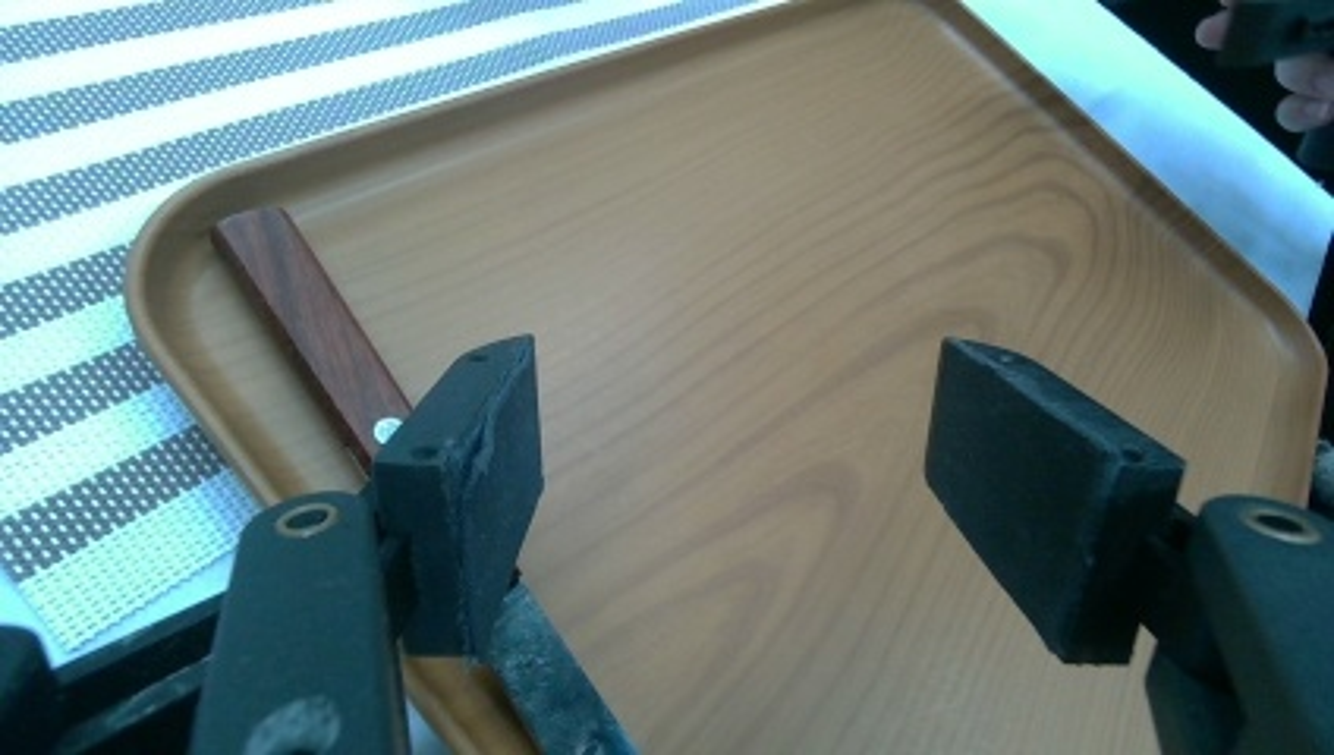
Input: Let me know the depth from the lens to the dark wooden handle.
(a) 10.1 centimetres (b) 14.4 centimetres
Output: (b) 14.4 centimetres
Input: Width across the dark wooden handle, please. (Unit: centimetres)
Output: 1.4 centimetres
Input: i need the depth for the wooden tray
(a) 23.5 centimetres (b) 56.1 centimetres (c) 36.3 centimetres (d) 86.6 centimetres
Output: (a) 23.5 centimetres
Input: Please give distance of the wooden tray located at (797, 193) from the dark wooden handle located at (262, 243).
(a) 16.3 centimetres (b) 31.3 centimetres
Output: (a) 16.3 centimetres
